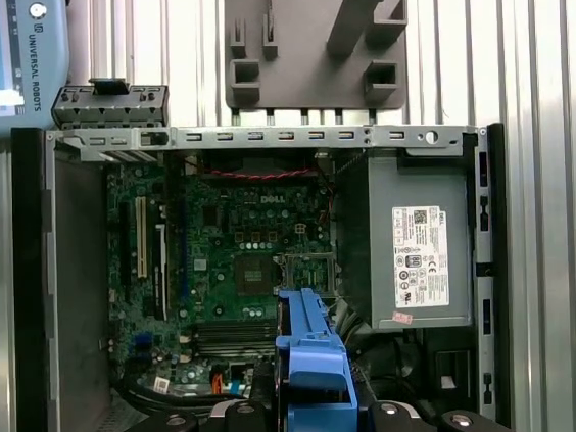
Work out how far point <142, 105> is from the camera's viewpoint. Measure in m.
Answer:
0.325 m
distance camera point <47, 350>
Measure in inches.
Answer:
11.2 in
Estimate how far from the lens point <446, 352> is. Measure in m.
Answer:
0.314 m
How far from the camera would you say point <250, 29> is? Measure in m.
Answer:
0.457 m
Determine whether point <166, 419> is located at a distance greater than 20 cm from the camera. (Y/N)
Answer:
N
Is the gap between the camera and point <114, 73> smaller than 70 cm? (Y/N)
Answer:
Y
